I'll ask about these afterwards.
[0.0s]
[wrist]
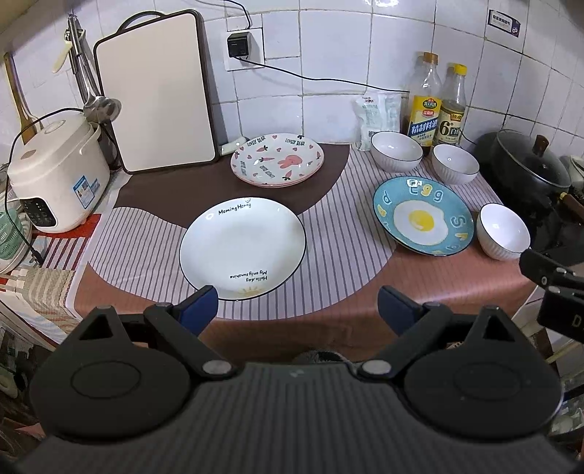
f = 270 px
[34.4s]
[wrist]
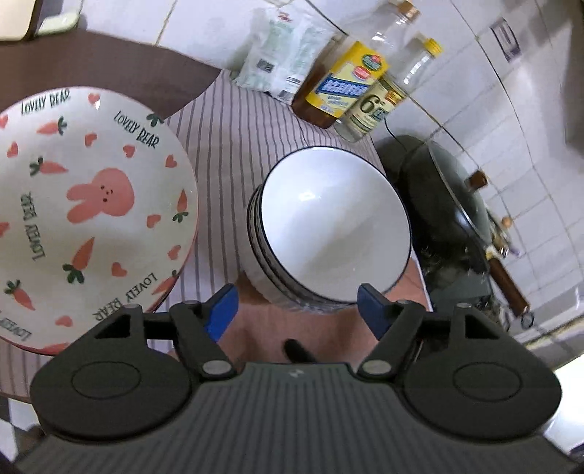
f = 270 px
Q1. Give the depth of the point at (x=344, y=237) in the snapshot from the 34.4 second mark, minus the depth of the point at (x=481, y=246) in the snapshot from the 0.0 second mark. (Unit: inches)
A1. -8.5 inches

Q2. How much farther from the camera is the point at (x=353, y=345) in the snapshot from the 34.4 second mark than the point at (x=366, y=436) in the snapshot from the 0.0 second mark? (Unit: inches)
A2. 8.4 inches

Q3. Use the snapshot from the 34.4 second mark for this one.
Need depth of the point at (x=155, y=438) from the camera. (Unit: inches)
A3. 1.4 inches

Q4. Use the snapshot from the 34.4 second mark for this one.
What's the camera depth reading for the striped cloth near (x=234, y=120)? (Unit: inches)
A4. 12.5 inches

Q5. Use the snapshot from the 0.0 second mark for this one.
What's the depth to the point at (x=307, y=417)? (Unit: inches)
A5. 1.8 inches

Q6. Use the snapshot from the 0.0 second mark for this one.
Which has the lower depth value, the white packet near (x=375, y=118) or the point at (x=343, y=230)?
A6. The point at (x=343, y=230)

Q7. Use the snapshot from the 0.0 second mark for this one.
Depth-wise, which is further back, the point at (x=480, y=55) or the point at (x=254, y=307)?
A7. The point at (x=480, y=55)

